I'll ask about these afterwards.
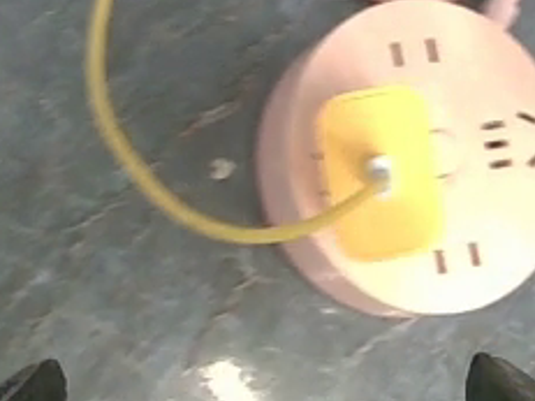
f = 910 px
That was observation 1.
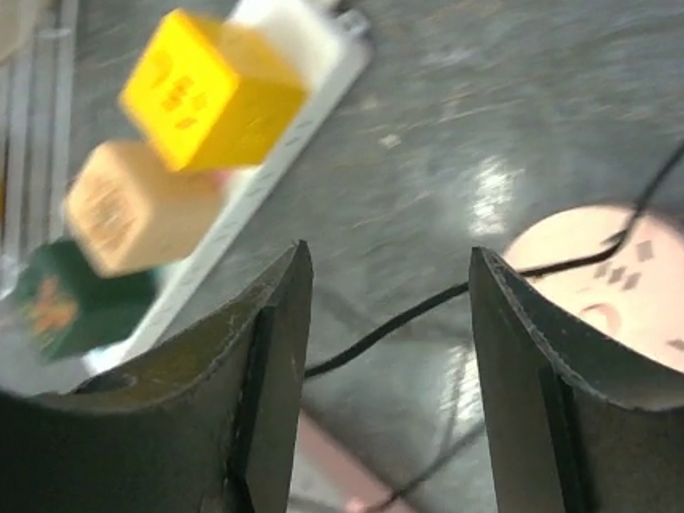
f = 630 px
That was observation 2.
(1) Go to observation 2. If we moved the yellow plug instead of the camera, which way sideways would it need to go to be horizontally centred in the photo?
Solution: right
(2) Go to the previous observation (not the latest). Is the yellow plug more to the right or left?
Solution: right
